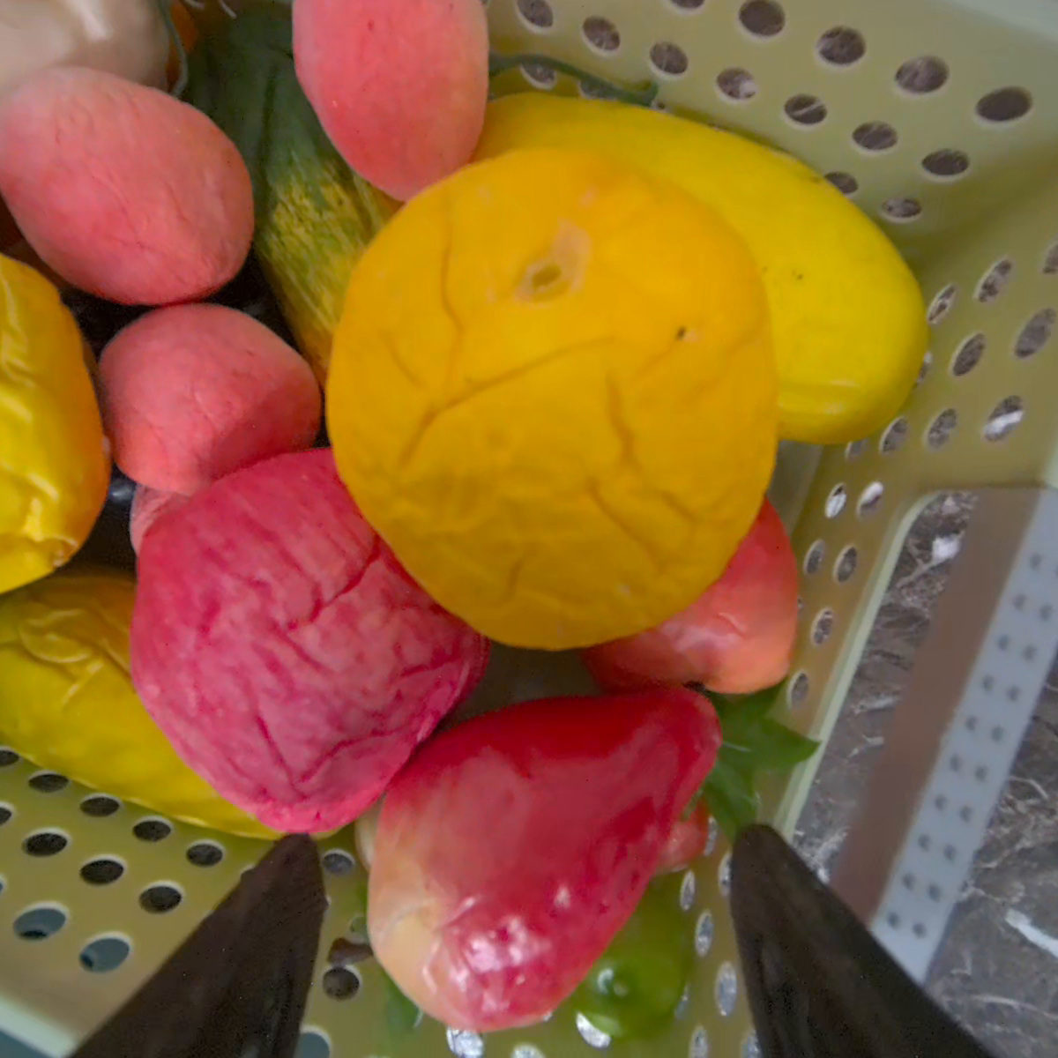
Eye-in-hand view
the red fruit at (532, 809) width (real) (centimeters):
4.8
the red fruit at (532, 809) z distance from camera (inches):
4.0
